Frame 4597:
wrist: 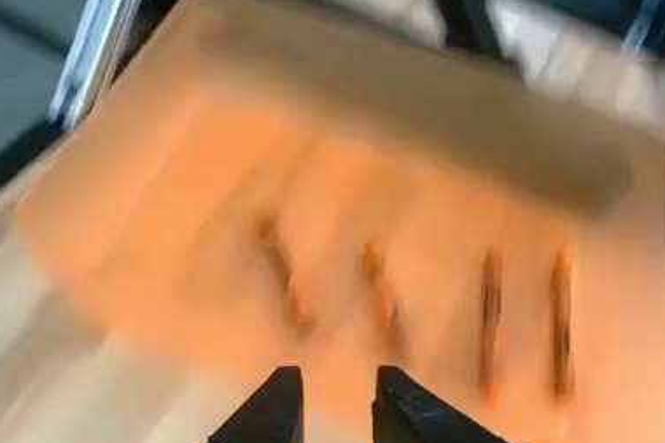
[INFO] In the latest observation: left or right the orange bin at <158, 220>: left
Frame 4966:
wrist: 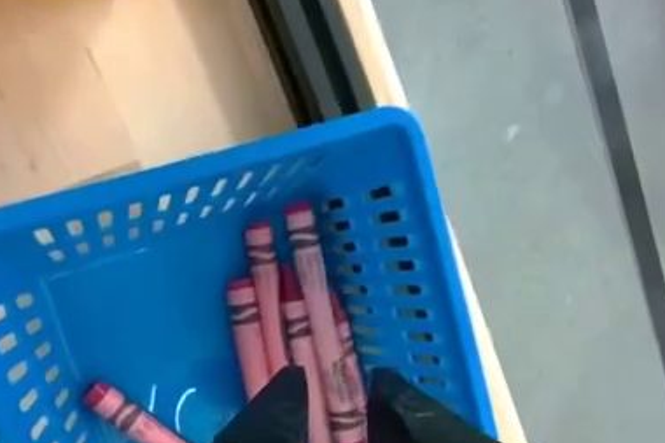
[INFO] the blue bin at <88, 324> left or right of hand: left
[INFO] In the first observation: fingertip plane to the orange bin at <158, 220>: 18.9 centimeters
